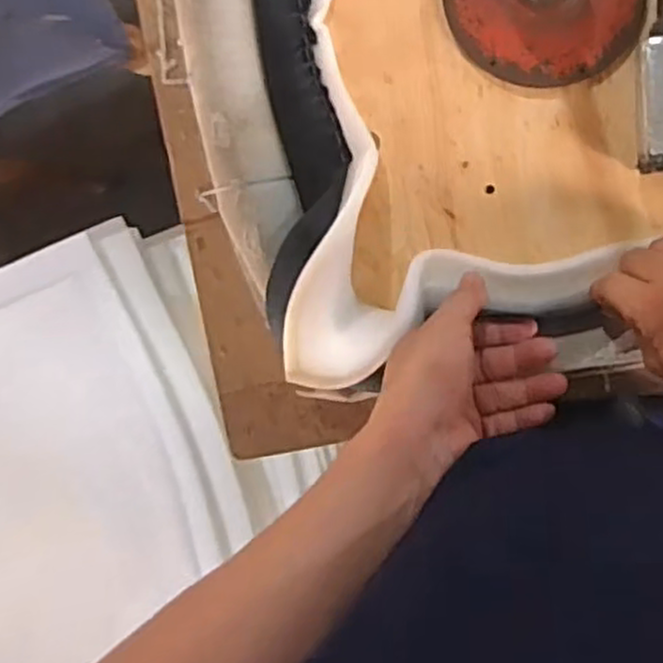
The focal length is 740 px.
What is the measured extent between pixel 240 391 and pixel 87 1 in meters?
0.711

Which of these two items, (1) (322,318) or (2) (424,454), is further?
(1) (322,318)

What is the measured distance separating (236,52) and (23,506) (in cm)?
85.3

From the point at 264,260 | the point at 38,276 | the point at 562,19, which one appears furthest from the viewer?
the point at 38,276

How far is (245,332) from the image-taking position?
2.171 feet

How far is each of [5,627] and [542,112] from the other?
3.433ft

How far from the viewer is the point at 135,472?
3.716ft

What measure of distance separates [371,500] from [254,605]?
0.239 feet

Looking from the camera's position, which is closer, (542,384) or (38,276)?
(542,384)

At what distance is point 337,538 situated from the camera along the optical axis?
41.6cm

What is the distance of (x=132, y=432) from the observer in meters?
1.125

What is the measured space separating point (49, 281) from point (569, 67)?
0.829 m

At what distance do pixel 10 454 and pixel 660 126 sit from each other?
3.364 feet

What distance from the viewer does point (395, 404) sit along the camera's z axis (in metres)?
0.441

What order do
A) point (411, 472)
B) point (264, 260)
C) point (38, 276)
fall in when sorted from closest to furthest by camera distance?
point (411, 472) < point (264, 260) < point (38, 276)

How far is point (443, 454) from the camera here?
44.1 centimetres

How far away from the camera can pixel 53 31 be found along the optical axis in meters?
1.059

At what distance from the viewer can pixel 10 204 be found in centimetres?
172.0

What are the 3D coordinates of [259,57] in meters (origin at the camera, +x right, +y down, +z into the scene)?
(-0.053, -0.209, 0.553)

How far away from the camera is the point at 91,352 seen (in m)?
1.115

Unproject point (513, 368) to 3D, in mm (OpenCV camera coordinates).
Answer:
(125, 23, 498)

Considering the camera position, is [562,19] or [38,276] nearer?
[562,19]

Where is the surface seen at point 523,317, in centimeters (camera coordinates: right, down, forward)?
(13.9, -1.1, 52.1)
